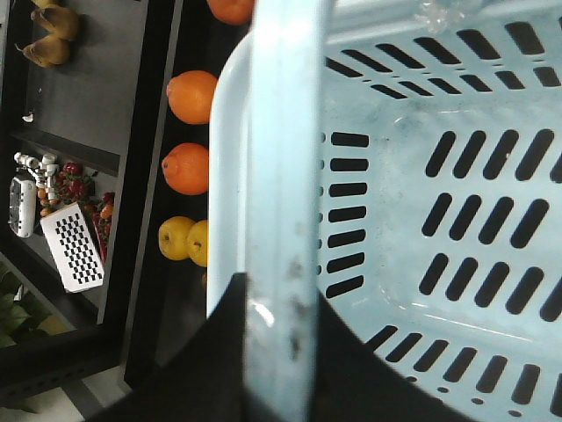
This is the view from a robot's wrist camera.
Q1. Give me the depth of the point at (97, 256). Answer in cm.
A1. 101.2 centimetres or so.

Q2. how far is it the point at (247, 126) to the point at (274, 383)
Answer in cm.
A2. Best guess: 14.9 centimetres.

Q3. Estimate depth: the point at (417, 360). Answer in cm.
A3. Somewhere near 27.5 centimetres.

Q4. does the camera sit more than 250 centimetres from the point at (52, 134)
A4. no

